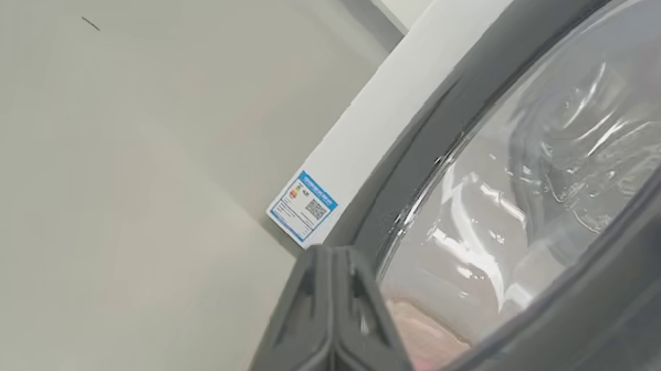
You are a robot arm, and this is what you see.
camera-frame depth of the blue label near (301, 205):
726 millimeters
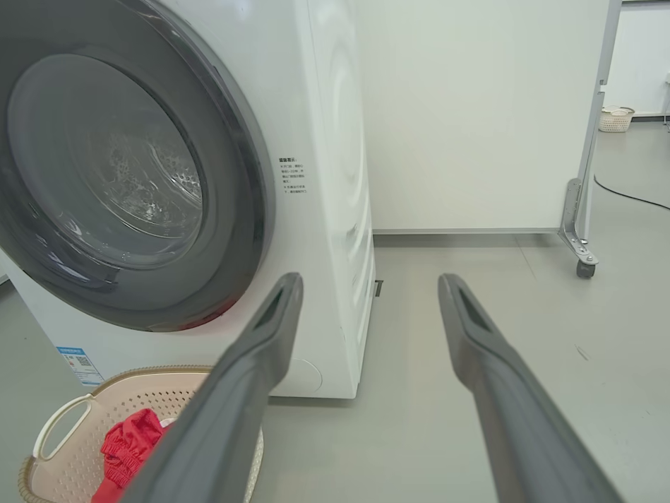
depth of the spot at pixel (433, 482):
523 millimeters
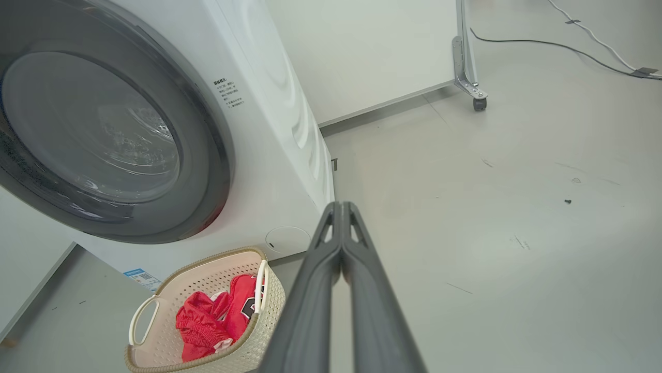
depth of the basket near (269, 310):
531 millimeters
